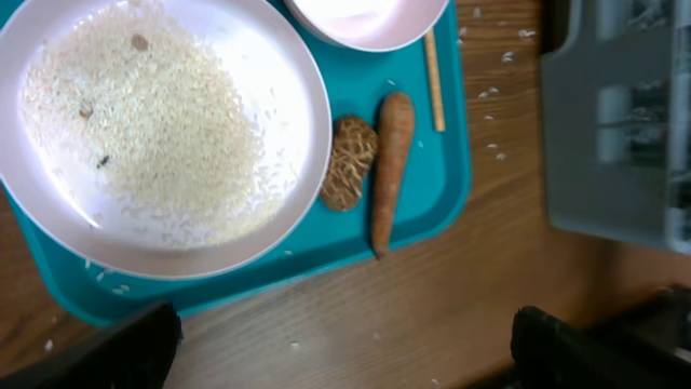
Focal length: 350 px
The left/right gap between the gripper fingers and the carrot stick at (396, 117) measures 3.6 cm right.
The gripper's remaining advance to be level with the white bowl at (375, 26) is 20.7 cm.
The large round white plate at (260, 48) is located 19.5 cm from the end effector's fingertips.
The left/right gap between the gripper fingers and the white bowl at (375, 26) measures 2.1 cm right.
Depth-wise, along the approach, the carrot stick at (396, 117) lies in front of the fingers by 17.8 cm.
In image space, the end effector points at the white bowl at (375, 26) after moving up.
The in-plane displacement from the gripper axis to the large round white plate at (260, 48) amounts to 5.6 cm left and 5.8 cm up.
